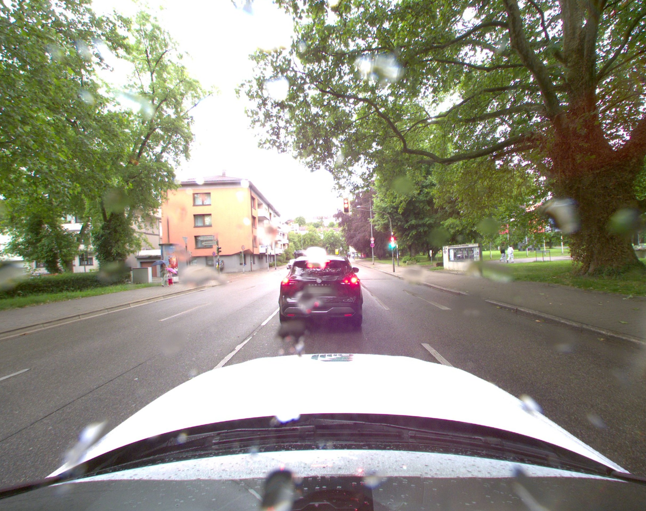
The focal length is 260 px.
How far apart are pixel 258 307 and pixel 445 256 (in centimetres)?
1694

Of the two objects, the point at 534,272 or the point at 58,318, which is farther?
the point at 534,272

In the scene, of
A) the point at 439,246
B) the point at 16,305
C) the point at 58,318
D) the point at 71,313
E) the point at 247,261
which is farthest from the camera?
the point at 247,261

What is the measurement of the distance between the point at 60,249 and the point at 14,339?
16.3 metres

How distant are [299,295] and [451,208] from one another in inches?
1082

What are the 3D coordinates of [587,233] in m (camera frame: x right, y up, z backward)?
(9.46, 0.78, -9.04)

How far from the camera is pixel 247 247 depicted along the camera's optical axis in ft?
112

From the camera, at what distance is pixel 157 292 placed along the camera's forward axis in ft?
44.1

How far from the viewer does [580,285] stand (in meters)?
8.30

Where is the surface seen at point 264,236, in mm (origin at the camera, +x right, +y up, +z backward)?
(-9921, 3180, -44054)

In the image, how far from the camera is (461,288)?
10.5 metres

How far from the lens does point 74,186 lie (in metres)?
7.94

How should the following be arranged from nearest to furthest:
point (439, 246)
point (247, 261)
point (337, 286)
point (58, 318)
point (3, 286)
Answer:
point (337, 286)
point (58, 318)
point (3, 286)
point (439, 246)
point (247, 261)

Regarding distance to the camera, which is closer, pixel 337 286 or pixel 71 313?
pixel 337 286

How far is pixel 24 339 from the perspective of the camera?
20.5ft

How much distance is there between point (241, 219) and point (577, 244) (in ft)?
106

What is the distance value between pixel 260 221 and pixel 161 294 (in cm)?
3232

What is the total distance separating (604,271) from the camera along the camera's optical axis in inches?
357

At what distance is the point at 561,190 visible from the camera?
8.83 metres

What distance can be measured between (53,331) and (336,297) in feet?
25.2

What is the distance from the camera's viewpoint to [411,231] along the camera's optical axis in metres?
32.3

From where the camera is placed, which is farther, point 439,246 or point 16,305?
point 439,246

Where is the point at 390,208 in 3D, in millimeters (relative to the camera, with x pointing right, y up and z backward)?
(8301, 5668, -31612)
